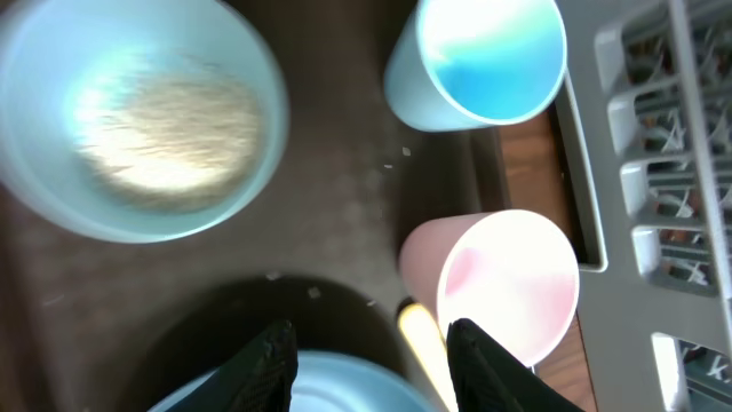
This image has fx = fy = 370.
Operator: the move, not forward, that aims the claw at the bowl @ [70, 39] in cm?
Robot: 14.0 left and 6.7 up
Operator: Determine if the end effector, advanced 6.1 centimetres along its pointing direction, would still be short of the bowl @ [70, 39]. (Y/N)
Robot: Y.
